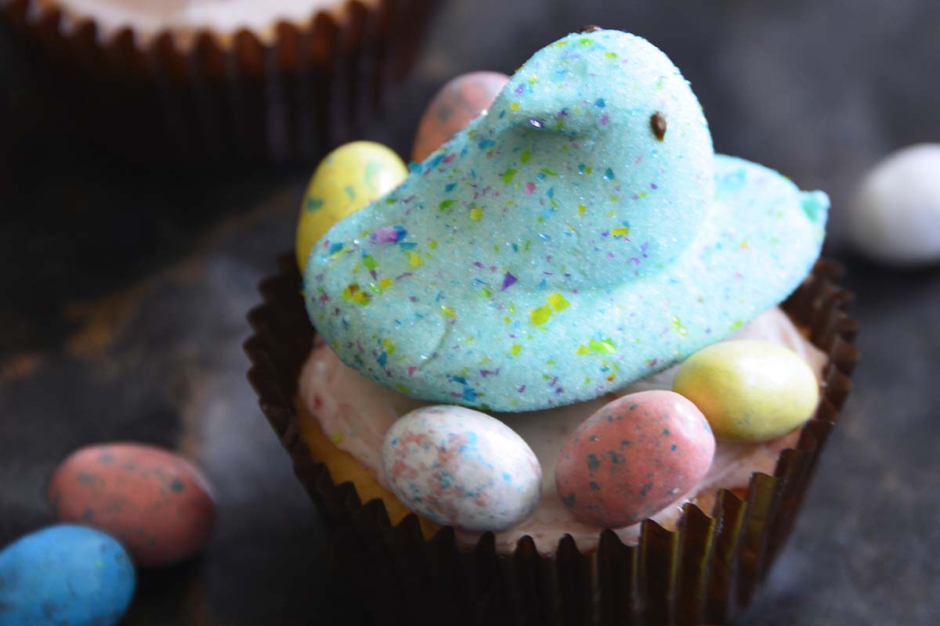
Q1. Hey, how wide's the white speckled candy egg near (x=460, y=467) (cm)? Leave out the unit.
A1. 1.2

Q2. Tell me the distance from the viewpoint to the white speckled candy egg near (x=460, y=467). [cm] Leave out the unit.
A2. 17.4

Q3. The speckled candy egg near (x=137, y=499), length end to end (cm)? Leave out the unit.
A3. 2.1

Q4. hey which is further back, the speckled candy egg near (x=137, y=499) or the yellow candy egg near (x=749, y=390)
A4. speckled candy egg

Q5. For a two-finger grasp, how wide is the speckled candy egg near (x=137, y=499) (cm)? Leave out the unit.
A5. 1.2

